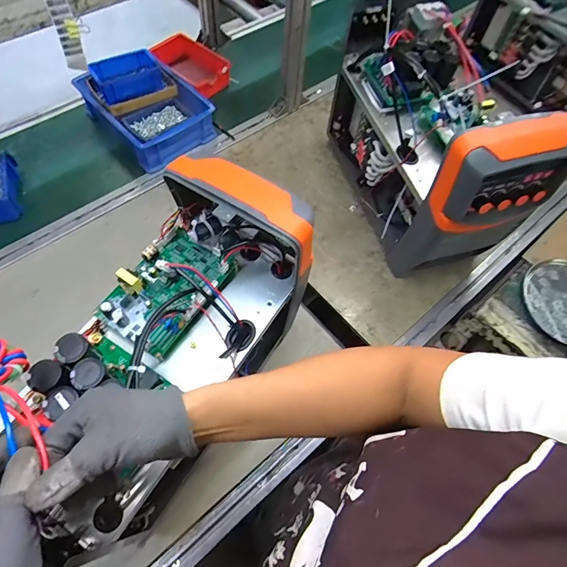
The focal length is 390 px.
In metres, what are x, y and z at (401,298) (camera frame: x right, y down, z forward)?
(0.246, 0.033, 0.811)

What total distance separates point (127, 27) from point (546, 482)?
1562 mm

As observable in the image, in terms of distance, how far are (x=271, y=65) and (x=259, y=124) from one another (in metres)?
0.26

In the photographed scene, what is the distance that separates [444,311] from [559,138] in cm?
36.4

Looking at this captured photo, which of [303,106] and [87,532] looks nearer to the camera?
[87,532]

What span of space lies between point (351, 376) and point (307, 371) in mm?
40

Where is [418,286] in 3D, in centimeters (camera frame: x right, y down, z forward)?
(28.8, 0.6, 83.3)

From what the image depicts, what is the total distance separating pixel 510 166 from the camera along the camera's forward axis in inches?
22.84

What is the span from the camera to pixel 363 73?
0.80m

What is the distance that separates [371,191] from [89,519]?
77.1 centimetres

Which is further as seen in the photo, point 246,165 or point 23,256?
point 246,165

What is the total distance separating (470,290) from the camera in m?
0.86

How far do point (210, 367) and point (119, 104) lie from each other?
2.402ft

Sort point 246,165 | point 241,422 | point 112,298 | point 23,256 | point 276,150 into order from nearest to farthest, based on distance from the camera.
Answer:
point 241,422, point 112,298, point 23,256, point 246,165, point 276,150

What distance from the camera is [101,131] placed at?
958 millimetres

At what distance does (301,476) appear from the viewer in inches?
19.55

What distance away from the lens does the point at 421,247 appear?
757mm

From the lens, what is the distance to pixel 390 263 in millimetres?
861

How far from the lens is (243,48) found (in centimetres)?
119.3

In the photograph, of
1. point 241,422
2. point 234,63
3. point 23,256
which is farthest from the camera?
point 234,63

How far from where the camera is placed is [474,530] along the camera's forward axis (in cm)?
19.4

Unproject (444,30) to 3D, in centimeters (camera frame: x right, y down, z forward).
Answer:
(31.5, -49.5, 77.5)

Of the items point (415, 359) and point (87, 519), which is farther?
point (87, 519)
